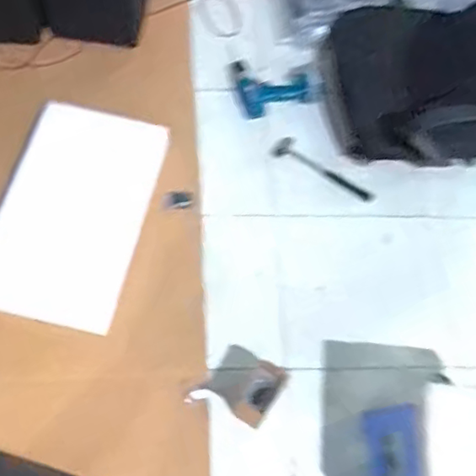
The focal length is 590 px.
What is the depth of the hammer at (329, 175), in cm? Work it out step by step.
Edges: (272, 146), (374, 196)
Real size across the line of sight ≈ 29.0 cm
Size in the image = √((374 - 272)² + (196 - 146)²) = 114 px
Distance from the camera = focal length · real size / size in the image = 590 · 29.0 / 114 = 150.1 cm
